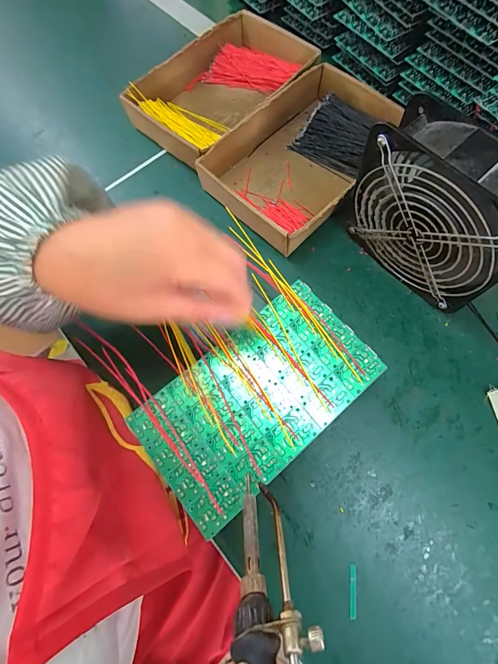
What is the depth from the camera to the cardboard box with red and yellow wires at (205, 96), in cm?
44.3
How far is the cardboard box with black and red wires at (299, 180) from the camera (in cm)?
40.4
